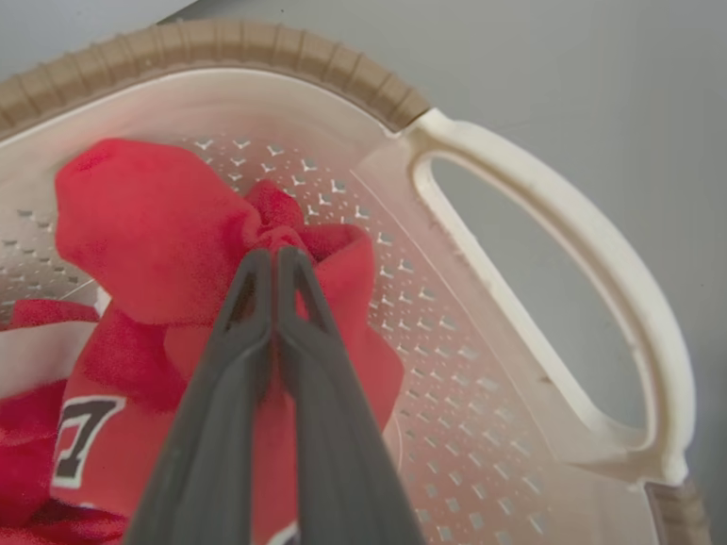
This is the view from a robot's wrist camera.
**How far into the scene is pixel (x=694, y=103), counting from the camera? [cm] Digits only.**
37.3

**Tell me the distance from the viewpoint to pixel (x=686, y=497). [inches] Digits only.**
5.8

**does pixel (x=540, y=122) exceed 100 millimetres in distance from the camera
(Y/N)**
Y

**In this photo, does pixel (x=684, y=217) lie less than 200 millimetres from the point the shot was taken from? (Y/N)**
N

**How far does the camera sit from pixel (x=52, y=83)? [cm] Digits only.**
10.1

